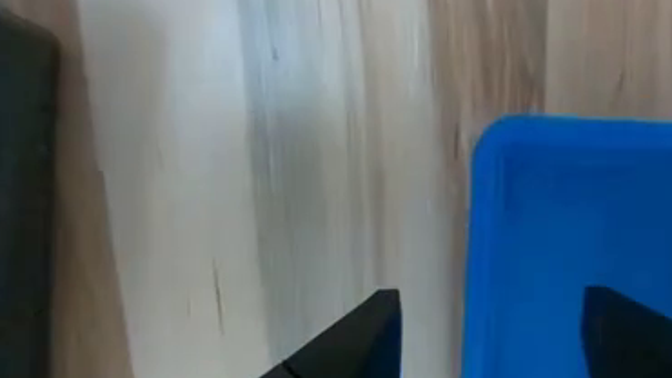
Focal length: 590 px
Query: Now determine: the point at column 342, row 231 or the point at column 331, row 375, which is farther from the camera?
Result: point at column 342, row 231
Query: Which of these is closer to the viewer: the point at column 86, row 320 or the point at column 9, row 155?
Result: point at column 9, row 155
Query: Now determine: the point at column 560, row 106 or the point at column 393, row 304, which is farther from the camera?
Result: point at column 560, row 106
